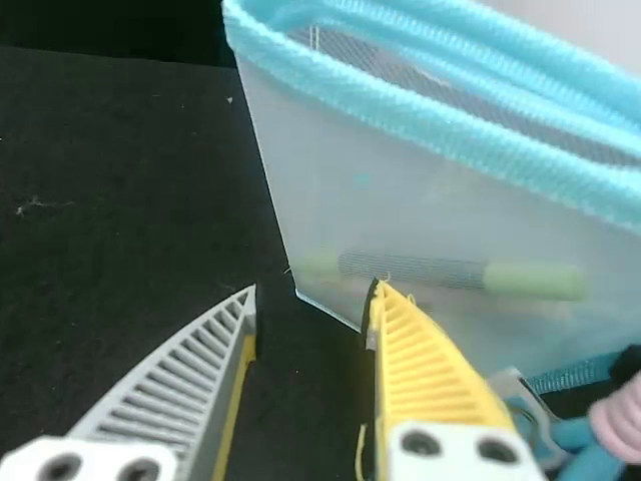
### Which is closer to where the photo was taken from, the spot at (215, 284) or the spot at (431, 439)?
spot at (431, 439)

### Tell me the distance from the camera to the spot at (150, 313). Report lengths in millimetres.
284

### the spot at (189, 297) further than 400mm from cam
No.

